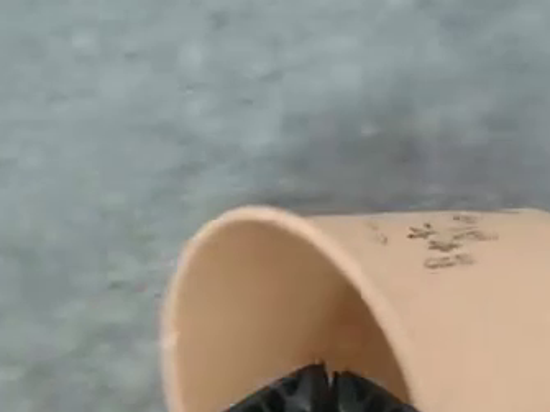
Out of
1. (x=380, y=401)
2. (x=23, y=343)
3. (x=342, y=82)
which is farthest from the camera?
(x=342, y=82)

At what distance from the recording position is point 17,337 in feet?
0.64

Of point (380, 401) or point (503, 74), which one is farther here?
point (503, 74)

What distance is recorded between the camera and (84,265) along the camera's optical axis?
0.657 ft

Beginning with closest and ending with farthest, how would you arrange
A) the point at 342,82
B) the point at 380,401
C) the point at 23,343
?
the point at 380,401
the point at 23,343
the point at 342,82

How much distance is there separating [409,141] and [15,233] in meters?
0.11

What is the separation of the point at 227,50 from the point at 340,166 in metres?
0.04

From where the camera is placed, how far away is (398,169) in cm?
21.6

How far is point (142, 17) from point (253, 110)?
1.51 inches

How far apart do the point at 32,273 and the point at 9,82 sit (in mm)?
50

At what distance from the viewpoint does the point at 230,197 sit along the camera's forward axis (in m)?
0.21

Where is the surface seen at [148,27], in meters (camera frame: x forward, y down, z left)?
(0.214, -0.048, 0.034)

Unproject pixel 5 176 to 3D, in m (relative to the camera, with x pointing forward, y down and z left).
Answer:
(0.202, -0.007, 0.068)

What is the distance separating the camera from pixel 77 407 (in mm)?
193

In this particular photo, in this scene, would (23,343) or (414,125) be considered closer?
(23,343)

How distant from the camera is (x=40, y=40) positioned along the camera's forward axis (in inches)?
8.27

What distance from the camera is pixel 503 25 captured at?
22.9 cm

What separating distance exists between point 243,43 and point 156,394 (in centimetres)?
10.0

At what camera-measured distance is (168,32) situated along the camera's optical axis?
21.5cm

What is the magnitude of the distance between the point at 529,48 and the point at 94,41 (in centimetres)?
12.8

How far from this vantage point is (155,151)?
0.21m

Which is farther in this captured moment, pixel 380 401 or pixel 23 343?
pixel 23 343

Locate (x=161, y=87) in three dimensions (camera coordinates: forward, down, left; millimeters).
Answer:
(212, -32, 30)
